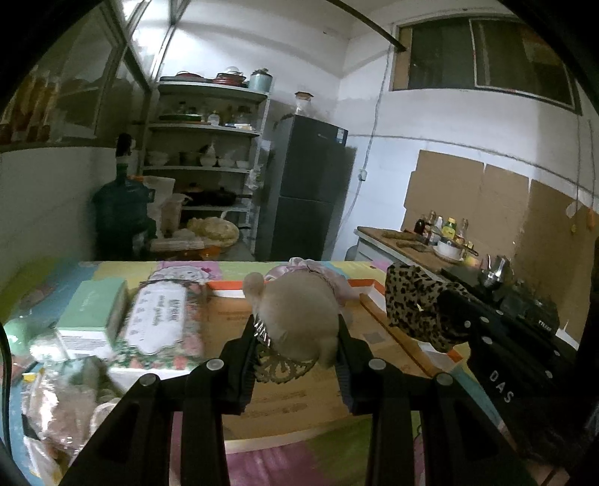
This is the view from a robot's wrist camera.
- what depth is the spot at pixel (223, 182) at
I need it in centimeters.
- 202.9 centimeters.
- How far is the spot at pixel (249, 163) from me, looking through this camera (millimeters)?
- It's roughly 1884 millimeters from the lens.
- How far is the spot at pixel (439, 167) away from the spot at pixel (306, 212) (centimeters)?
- Just about 123.1 centimeters.
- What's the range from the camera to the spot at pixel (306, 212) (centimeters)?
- I'd say 209.0 centimeters.
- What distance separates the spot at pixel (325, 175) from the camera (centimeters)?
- Close to 199.6 centimeters.
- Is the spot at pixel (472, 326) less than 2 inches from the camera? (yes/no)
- no
